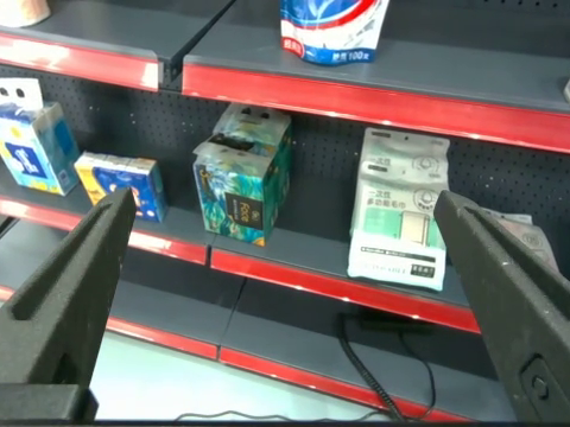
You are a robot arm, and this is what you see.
pixel (396,311) → the teal box seen at (245,178) length (inches):
14.5
farther target (the teal box seen at (245,178), pixel (385,65)):
teal box seen at (245,178)
measured depth of pixel (563,254) (inches):
32.1
the white hanging pack seen at (398,208) camera depth (inches):
29.5
camera range to pixel (406,148) (inches):
32.2
pixel (150,190) depth (inches):
29.1
